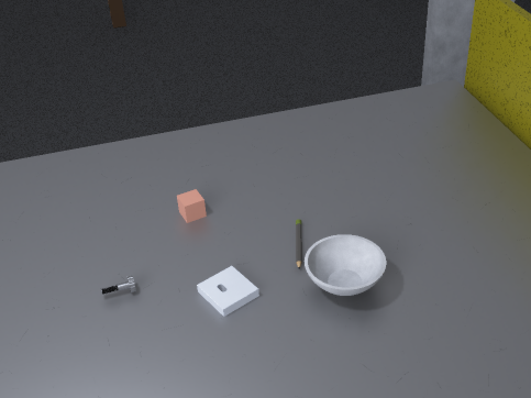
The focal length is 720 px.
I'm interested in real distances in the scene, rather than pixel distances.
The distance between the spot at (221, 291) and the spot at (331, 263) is 16.6 centimetres.
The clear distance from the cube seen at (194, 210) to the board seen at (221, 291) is 14.2 centimetres.
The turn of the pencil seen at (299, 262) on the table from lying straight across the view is 88°.
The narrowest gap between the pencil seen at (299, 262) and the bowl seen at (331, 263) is 2.9 centimetres.
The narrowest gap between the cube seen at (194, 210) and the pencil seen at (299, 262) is 14.7 centimetres.
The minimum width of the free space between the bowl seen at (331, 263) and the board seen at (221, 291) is 7.2 centimetres.
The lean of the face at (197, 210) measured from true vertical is 0°.
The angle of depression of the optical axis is 37°.
